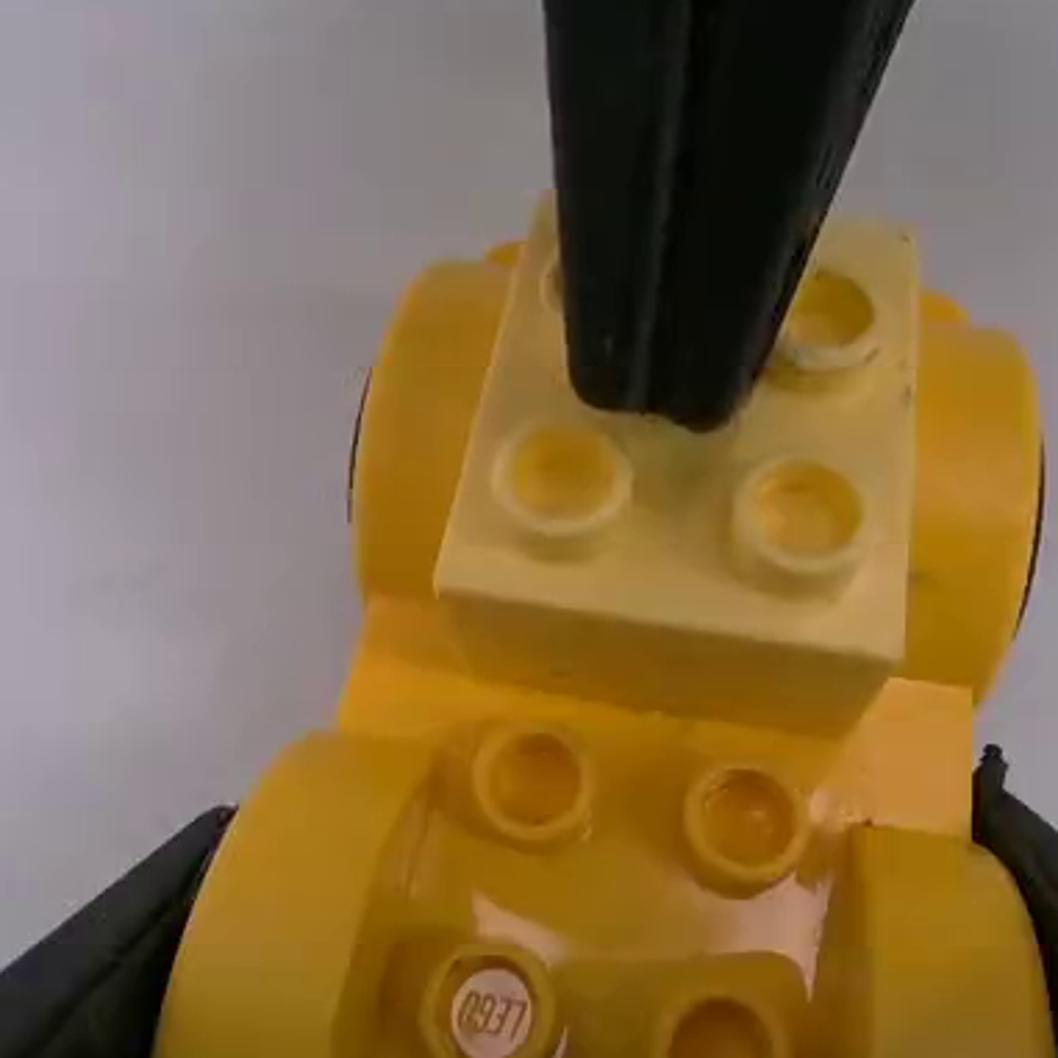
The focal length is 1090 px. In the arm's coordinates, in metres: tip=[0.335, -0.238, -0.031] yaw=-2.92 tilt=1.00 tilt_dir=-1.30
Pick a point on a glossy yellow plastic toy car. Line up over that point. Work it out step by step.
Glossy yellow plastic toy car: pixel (606, 903)
Where the gripper would land: (601, 859)
Error right in the picture ~ 0.002 m
Error up in the picture ~ -0.007 m
Picture right, in the arm's axes = (cos(yaw), sin(yaw)) = (cos(-2.92), sin(-2.92)) = (-0.976, -0.220)
Picture up, in the arm's axes = (-sin(yaw), cos(yaw)) = (0.220, -0.976)
Move = error right * picture right + error up * picture up = 0.002 * (-0.976, -0.220) + (-0.007) * (0.220, -0.976) = (-0.003, 0.006) m
Goal = tip + move = (0.335, -0.238) + (-0.003, 0.006) = (0.332, -0.232) m
Length of the move = sqrt((-0.003)**2 + 0.006**2) = 0.007 m
Lined up to begin with (within 0.02 m)? 0.007 < 0.02, so yes
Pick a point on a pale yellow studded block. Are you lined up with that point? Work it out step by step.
Pale yellow studded block: pixel (656, 581)
Where the gripper would land: (601, 859)
Error right in the picture ~ 0.007 m
Error up in the picture ~ 0.011 m
Picture right, in the arm's axes = (cos(yaw), sin(yaw)) = (cos(-2.92), sin(-2.92)) = (-0.976, -0.220)
Picture up, in the arm's axes = (-sin(yaw), cos(yaw)) = (0.220, -0.976)
Move = error right * picture right + error up * picture up = 0.007 * (-0.976, -0.220) + 0.011 * (0.220, -0.976) = (-0.004, -0.012) m
Goal = tip + move = (0.335, -0.238) + (-0.004, -0.012) = (0.331, -0.250) m
Length of the move = sqrt((-0.004)**2 + (-0.012)**2) = 0.013 m
Lined up (within 0.02 m)? 0.013 < 0.02, so yes
